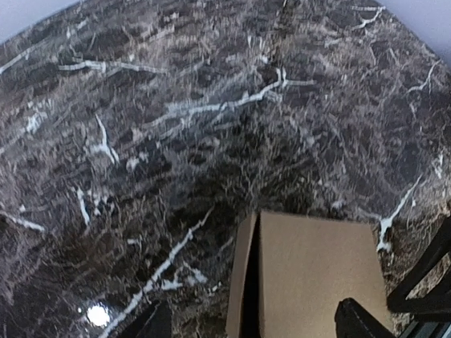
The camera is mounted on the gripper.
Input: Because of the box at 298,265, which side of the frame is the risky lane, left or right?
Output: Right.
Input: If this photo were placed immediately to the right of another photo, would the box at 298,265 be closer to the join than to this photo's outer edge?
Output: No.
